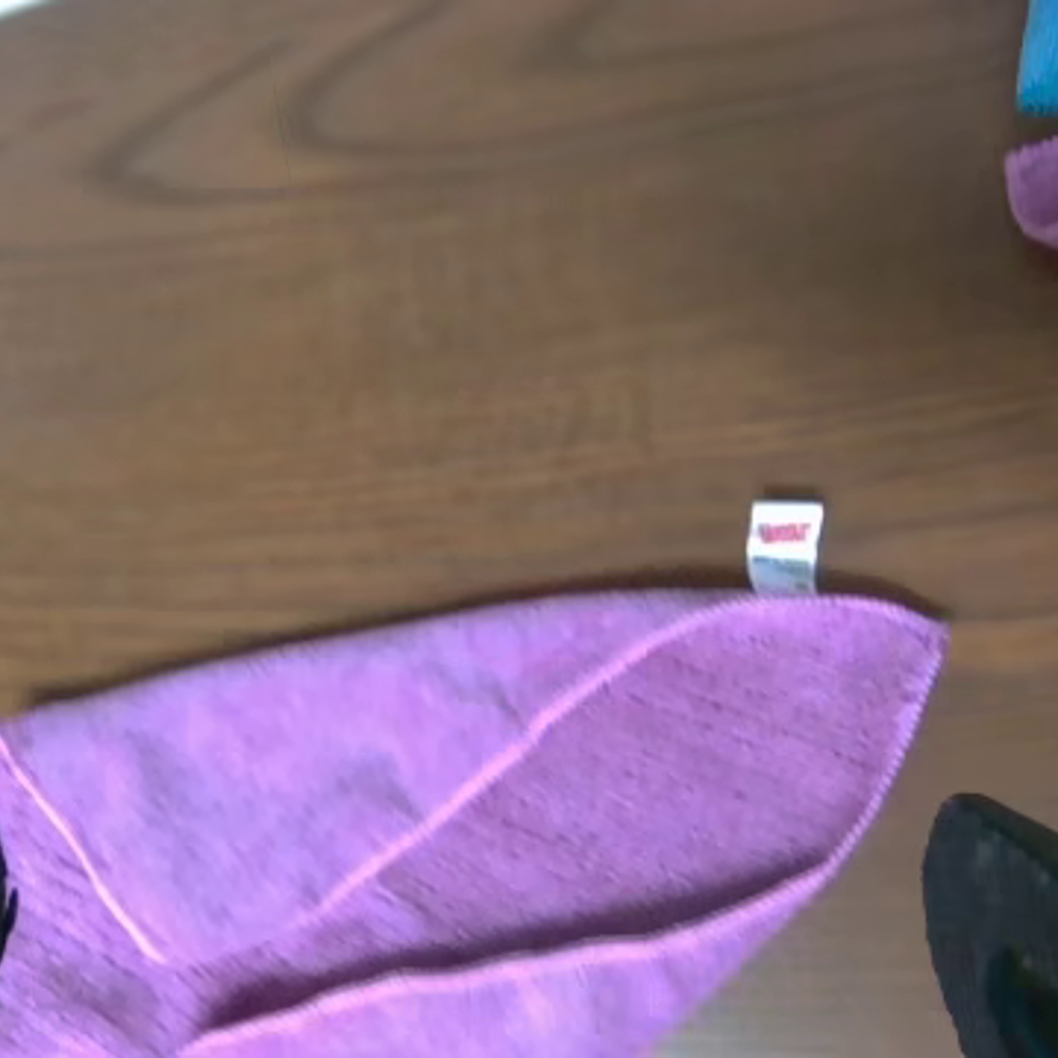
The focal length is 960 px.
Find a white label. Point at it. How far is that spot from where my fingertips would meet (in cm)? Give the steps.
Where the fingertips would meet: pixel (447, 875), depth ~ 9.5 cm
White label: pixel (789, 518), depth ~ 29.9 cm
Forward = object depth - fingertip depth = 29.9 - 9.5 = 20.4 cm
Right of the fingertips ~ 10.7 cm
Down from the fingertips ~ -3.7 cm
Distance = sqrt(forward**2 + right**2 + down**2) = sqrt(20.4**2 + 10.7**2 + (-3.7)**2) = 23.3 cm
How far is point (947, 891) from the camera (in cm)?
9.1
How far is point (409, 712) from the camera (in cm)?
32.5
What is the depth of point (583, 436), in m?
0.325
